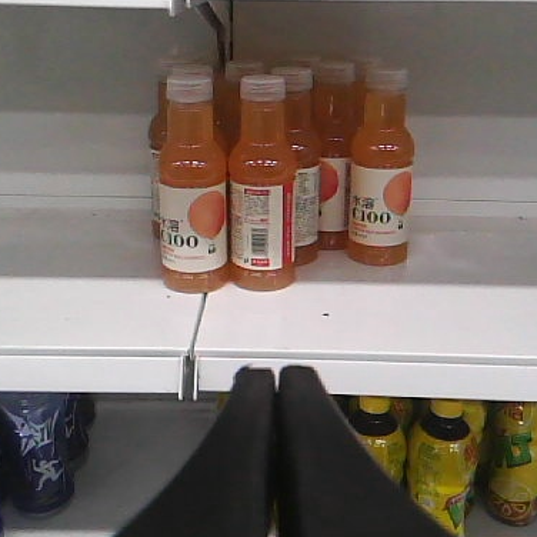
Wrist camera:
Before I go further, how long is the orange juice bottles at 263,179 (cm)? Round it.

20

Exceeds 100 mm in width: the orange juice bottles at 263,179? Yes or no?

no

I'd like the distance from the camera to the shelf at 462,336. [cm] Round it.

60

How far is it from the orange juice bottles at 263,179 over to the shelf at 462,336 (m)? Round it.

0.22

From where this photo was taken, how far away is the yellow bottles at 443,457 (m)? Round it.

0.67

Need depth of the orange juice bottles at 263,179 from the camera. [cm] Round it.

63

